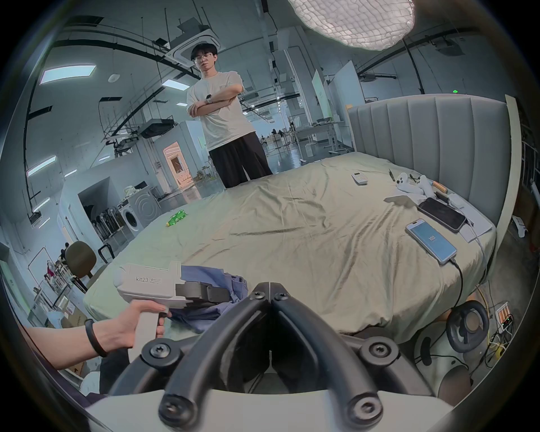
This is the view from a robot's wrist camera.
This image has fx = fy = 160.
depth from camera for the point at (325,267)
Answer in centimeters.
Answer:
33.0
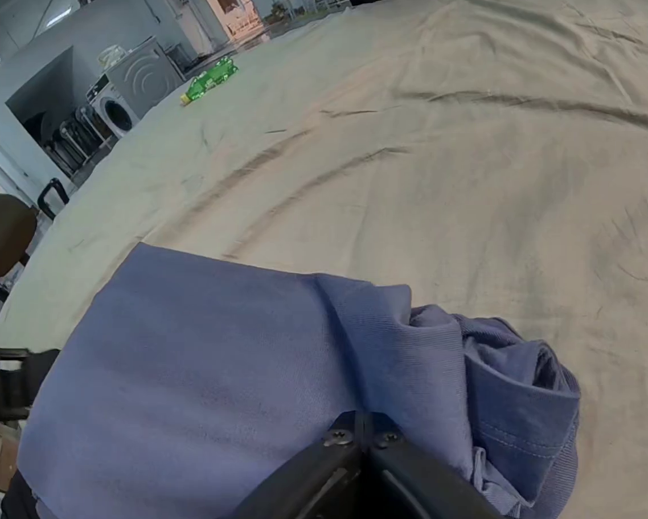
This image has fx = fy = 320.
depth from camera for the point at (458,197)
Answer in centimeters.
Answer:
16.8
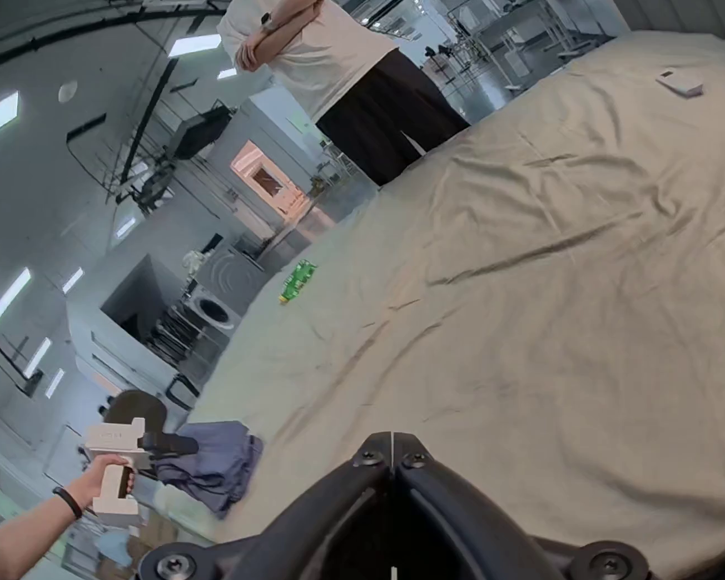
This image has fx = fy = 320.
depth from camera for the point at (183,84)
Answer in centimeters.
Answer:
555.4
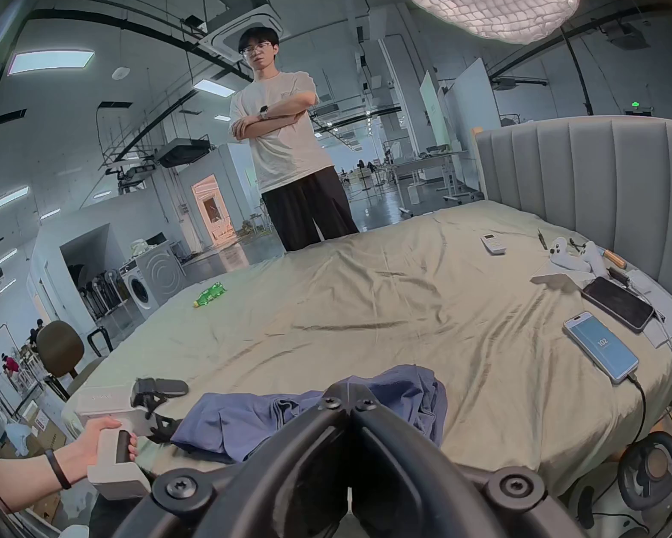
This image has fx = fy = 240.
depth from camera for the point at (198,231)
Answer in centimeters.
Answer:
732.7
